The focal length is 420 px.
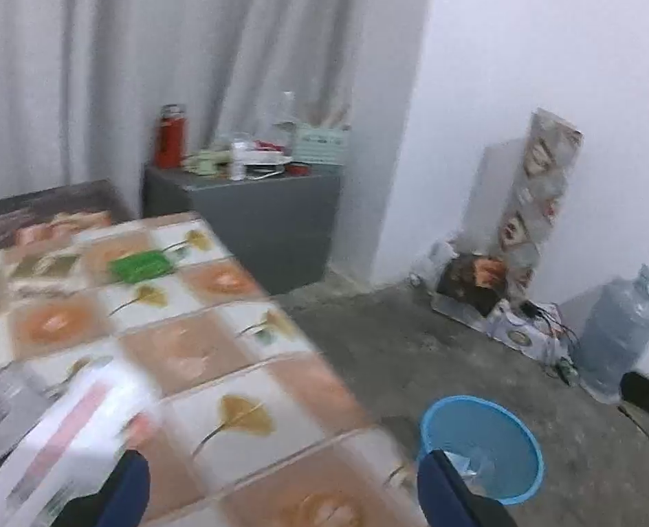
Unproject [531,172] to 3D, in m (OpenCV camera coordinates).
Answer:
(0.723, -0.349, 1.341)

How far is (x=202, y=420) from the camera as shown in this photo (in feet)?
0.90

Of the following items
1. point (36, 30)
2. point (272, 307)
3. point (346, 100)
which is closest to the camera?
point (272, 307)

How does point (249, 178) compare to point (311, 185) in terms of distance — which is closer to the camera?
point (249, 178)

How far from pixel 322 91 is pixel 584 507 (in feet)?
5.14

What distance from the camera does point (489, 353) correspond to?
130.4 centimetres

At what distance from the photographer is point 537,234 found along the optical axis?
1.39 meters

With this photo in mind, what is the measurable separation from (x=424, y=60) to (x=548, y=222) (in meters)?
0.69

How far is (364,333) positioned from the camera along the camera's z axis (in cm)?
126.8

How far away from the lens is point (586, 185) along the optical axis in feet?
4.38

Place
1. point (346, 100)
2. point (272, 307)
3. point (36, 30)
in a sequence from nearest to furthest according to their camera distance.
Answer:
point (272, 307) < point (36, 30) < point (346, 100)

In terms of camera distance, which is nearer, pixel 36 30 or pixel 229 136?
pixel 36 30

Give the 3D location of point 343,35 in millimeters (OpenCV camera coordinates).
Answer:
(87, -836, 1377)

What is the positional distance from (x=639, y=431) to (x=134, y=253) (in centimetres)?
156.1

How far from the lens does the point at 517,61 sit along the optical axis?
57.57 inches

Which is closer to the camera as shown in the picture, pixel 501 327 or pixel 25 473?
pixel 25 473

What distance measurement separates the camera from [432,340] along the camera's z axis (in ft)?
4.28

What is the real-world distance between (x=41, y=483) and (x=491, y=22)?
69.09 inches

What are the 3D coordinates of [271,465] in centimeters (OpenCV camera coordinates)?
(-3.3, 13.1, 25.1)

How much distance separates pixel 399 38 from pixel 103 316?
1250 mm

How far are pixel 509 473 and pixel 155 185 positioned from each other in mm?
1117

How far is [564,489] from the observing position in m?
0.82

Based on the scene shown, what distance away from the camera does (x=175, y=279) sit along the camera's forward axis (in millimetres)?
450
